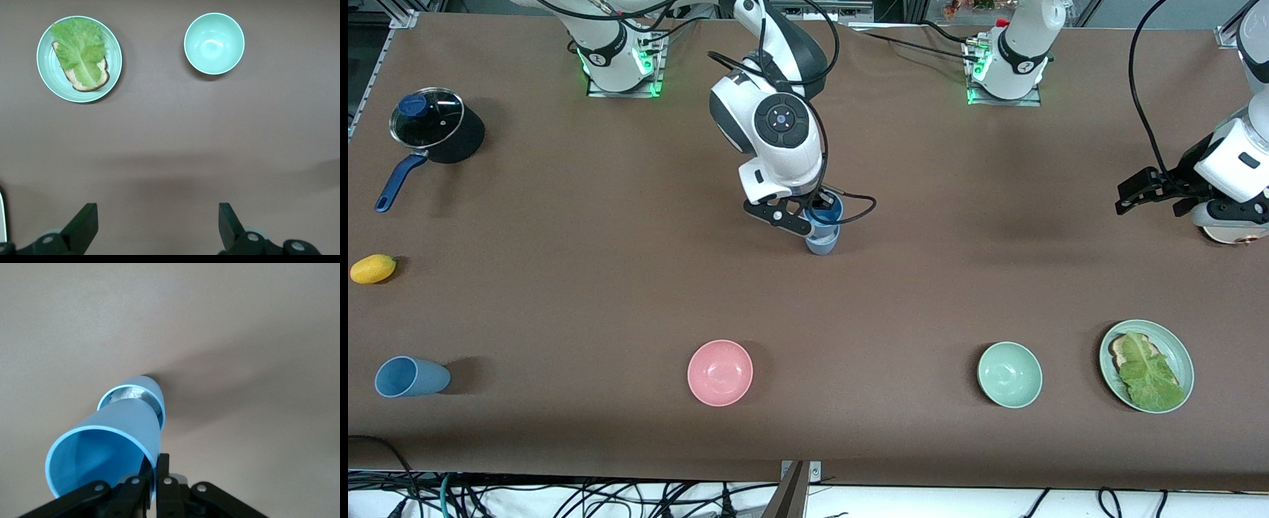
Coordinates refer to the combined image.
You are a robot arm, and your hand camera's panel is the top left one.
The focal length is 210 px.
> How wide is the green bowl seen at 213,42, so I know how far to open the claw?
13.6 centimeters
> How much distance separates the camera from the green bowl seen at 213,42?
49.6 centimeters
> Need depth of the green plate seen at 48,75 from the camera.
49.1 centimeters
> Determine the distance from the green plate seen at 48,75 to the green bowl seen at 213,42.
40.7 centimeters
